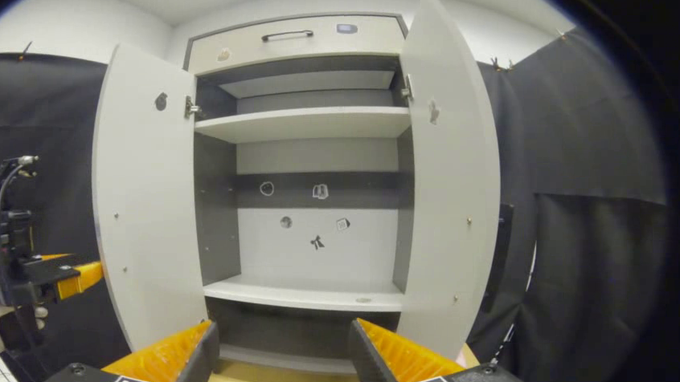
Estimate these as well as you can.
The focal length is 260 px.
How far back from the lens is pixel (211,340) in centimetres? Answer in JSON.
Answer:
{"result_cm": 10.8}
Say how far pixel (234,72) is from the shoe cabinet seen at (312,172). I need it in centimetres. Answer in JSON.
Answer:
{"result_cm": 41.1}
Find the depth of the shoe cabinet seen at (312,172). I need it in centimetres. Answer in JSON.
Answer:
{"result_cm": 79.7}
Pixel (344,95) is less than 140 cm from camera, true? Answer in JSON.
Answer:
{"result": true}
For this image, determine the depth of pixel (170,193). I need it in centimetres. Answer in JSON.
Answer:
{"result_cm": 42.6}
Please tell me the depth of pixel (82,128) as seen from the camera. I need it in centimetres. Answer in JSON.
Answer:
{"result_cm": 65.6}
